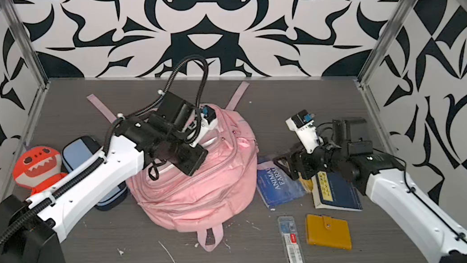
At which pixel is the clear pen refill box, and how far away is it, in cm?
(290, 239), 85.5 cm
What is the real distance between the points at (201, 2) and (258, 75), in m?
0.379
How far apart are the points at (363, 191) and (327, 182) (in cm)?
34.4
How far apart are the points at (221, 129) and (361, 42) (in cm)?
61.5
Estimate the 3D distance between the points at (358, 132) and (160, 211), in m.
0.465
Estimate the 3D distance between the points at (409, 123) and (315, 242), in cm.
49.2
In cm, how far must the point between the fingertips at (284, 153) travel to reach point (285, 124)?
10.4
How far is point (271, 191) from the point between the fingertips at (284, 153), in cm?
14.3
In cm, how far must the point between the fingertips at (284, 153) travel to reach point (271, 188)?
14.4
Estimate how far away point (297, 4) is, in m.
1.069
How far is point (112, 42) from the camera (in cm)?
117.1
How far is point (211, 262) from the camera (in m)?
0.838
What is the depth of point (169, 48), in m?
1.193
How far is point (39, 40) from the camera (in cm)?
116.6
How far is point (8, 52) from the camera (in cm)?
108.1
